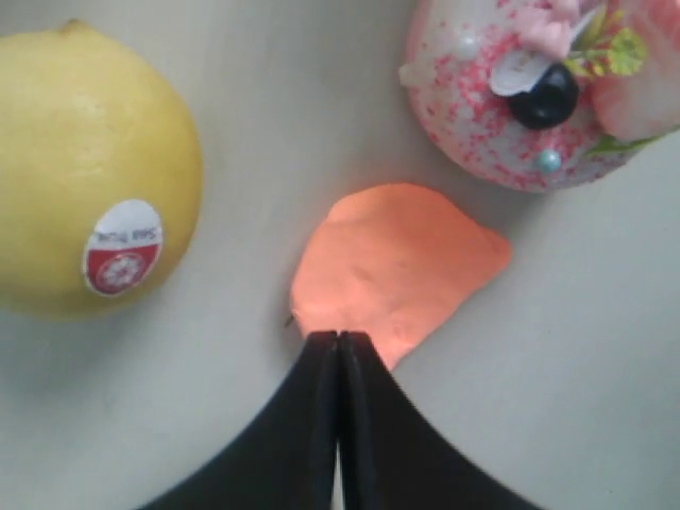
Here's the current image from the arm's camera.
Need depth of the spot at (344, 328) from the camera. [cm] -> 16.7
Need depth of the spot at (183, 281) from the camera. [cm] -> 16.8
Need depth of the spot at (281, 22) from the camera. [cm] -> 15.0
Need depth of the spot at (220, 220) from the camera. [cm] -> 16.4
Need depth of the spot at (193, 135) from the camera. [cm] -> 12.9
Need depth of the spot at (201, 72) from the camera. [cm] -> 15.1
